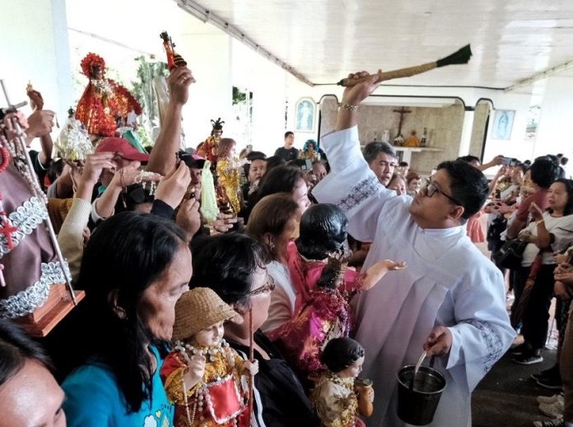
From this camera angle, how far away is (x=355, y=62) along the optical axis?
27.5 ft

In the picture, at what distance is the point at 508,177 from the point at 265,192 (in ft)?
13.9

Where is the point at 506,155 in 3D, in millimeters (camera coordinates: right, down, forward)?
(7255, -1926, 12883)

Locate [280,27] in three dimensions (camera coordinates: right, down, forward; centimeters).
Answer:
(-9, -263, 554)

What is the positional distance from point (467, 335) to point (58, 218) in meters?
1.61

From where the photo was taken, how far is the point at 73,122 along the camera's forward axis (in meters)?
2.06

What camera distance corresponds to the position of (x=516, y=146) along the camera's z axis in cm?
1289

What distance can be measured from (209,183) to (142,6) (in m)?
3.55

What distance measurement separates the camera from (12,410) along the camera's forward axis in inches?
18.3

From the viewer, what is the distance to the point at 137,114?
2742 mm

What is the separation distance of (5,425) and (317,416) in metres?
0.88

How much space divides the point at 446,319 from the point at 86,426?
1290mm

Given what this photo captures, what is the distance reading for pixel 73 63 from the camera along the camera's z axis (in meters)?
4.86

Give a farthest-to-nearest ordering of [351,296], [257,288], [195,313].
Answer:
[351,296], [257,288], [195,313]

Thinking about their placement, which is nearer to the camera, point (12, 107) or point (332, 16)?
point (12, 107)

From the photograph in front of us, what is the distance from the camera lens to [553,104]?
25.9ft

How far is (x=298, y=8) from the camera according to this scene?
452cm

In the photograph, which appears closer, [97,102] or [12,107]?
[12,107]

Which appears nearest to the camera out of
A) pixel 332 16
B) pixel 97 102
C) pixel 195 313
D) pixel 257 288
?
pixel 195 313

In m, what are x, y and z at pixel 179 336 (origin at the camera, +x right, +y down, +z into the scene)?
(-0.24, 0.28, 0.89)

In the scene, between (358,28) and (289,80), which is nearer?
(358,28)

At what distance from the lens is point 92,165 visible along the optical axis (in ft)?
4.10

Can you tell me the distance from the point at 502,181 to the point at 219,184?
4.03m
